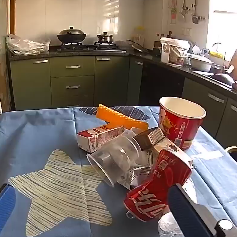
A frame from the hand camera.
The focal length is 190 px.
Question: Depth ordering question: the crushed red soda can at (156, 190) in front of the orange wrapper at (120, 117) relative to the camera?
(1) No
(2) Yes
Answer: 2

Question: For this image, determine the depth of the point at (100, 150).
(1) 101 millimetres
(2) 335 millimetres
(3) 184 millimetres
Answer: 2

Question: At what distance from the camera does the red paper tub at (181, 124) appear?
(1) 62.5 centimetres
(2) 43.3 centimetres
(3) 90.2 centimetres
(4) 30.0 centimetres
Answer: 2

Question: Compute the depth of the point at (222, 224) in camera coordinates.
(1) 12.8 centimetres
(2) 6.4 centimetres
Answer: 2

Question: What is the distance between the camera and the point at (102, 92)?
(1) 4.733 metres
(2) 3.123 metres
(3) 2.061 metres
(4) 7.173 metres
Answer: 3

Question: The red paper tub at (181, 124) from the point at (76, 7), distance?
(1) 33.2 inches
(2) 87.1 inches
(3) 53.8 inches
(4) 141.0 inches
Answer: 2

